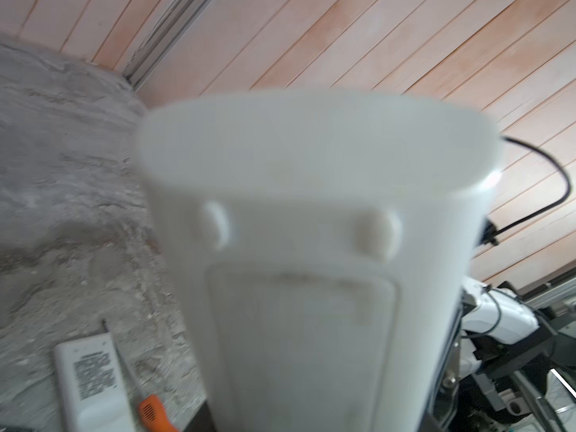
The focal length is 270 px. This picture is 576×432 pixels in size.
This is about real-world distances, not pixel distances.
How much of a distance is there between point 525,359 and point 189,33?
90.7cm

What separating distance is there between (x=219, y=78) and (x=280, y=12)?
0.206 metres

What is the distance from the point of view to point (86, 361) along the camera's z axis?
0.280 meters

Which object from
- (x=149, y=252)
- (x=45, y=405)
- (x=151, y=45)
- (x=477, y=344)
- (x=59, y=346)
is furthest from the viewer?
(x=151, y=45)

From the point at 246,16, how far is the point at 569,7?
691mm

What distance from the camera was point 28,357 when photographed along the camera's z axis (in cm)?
26.4

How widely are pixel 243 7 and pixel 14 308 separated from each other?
0.679m

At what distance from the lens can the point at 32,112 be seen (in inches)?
16.83

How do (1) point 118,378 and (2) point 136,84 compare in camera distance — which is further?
(2) point 136,84

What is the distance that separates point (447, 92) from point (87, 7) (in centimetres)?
75.1

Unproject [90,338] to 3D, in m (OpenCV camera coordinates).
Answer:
(-0.208, 0.122, 0.296)

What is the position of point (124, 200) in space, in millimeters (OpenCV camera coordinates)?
(-266, -23, 466)

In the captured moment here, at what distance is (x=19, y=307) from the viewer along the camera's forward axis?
0.923 ft

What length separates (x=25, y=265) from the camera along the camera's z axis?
307 mm

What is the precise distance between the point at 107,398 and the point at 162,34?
0.717m

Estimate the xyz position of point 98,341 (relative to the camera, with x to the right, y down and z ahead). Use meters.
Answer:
(-0.202, 0.127, 0.299)

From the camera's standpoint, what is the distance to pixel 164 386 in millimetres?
340

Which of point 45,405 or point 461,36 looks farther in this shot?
point 461,36

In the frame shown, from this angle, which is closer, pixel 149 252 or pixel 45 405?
pixel 45 405

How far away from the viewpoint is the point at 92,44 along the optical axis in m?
0.612

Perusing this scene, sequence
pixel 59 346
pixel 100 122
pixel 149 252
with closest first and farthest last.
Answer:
pixel 59 346
pixel 149 252
pixel 100 122

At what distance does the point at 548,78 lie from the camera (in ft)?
1.823

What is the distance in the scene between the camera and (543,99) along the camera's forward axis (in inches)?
22.20
